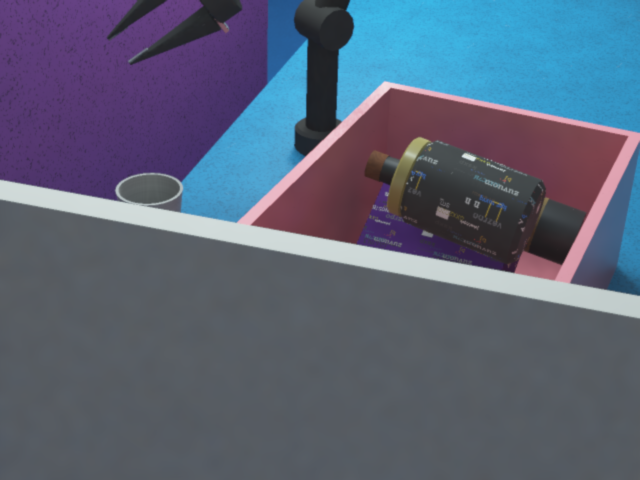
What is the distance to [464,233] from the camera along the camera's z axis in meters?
1.078

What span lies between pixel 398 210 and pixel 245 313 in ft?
1.640

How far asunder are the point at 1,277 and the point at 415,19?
1.424m

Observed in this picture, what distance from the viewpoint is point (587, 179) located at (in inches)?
49.46

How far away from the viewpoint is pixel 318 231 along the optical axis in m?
1.200

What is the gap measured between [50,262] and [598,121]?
3.787ft

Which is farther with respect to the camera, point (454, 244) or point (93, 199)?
point (454, 244)

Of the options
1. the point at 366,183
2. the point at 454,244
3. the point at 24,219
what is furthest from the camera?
the point at 366,183

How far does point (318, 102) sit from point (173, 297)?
0.881 m

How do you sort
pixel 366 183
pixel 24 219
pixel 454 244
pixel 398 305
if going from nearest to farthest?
pixel 398 305 → pixel 24 219 → pixel 454 244 → pixel 366 183

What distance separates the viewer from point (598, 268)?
44.75 inches

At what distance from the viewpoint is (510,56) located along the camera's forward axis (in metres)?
1.849

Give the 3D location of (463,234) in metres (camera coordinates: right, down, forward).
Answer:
(0.137, -0.005, 1.080)

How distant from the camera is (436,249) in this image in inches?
47.04

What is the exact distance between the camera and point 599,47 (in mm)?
1893

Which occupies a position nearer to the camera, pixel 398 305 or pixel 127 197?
pixel 398 305

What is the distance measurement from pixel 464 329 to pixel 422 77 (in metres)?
1.217

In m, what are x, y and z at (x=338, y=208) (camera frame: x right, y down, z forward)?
(0.020, -0.035, 1.241)

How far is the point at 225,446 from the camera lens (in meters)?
0.683

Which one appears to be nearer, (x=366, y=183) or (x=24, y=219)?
(x=24, y=219)

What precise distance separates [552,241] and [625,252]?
0.235 metres

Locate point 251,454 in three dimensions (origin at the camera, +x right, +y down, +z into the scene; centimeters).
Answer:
(-4.1, 12.9, 68.0)

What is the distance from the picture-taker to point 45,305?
0.670m
